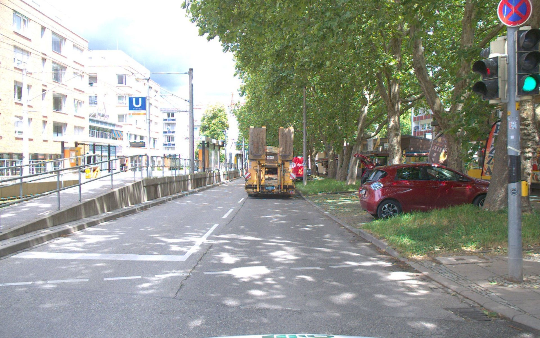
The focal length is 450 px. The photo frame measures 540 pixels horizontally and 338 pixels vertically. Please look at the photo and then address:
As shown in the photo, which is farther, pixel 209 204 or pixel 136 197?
pixel 209 204

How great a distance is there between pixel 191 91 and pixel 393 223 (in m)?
20.9

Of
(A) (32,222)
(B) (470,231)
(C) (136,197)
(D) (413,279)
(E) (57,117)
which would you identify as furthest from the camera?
(E) (57,117)

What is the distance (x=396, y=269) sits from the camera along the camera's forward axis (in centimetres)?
721

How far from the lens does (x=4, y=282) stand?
5963mm

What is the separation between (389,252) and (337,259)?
4.10 ft

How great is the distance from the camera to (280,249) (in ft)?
29.3

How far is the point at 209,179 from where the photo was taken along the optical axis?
35433 mm

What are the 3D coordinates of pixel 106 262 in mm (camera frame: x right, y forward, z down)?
(-2712, 7331, 1480)

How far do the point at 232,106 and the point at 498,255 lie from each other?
5349 cm

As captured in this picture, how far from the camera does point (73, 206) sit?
11.5 m

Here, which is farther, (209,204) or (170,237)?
(209,204)

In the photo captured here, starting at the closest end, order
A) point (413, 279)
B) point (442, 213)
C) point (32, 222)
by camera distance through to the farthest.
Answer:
point (413, 279)
point (32, 222)
point (442, 213)

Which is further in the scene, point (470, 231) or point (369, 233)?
point (369, 233)

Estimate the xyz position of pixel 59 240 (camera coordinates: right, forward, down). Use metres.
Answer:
(-4.40, 9.31, 1.45)

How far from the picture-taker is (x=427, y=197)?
41.0 feet

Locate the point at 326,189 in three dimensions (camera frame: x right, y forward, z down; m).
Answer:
(3.09, 26.66, 1.28)

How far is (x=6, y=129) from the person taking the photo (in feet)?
119

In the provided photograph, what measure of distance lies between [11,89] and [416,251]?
3807cm

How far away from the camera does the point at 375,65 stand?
17643 mm

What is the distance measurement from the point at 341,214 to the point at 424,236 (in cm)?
626

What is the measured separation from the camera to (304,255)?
327 inches

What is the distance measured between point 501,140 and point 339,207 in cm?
827
